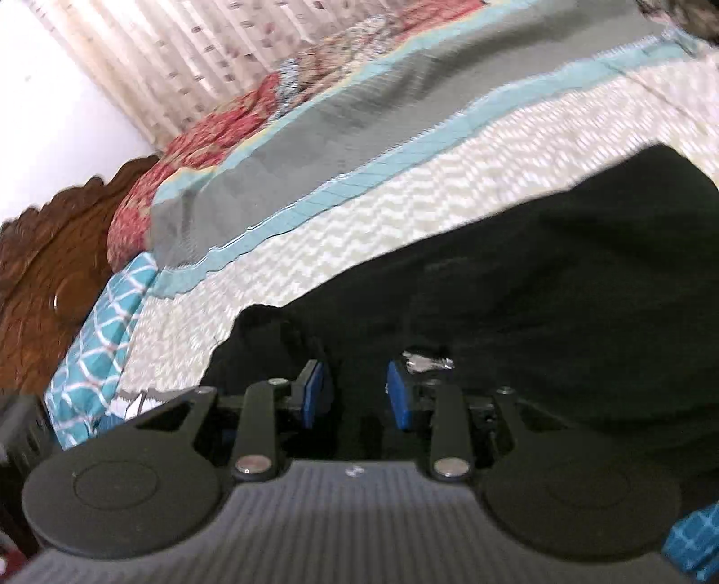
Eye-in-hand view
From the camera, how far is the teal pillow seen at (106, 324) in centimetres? Relative to the camera, the teal pillow seen at (106, 324) sits at a depth of 66.2 centimeters.
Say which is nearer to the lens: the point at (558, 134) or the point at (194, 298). The point at (558, 134) and the point at (194, 298) differ in depth, and the closer of them is the point at (558, 134).
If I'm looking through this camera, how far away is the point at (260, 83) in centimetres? The z-distance from the camera to the point at (260, 83) is 101.1 centimeters.
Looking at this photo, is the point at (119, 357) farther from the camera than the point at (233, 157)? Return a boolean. False
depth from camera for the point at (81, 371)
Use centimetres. The range from the camera to the point at (81, 371) is 54.6 centimeters.
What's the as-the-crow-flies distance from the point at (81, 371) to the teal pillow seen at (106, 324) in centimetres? distance from the point at (81, 371) to the teal pillow seen at (106, 324) is roughly 15.1 centimeters
